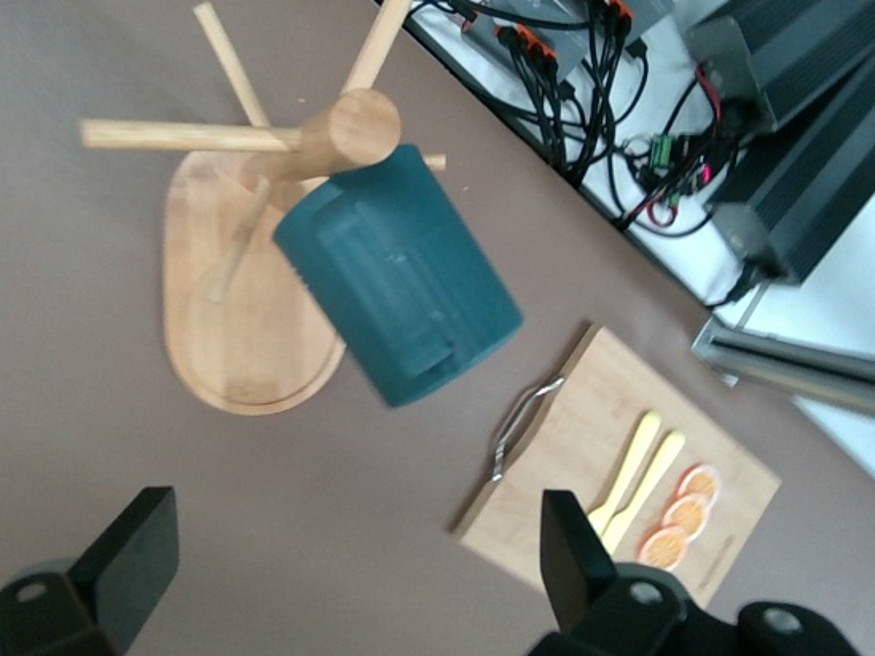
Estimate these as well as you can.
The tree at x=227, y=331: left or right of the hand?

left

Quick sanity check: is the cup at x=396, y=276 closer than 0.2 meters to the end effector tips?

yes

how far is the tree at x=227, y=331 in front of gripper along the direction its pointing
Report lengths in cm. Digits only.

30.7

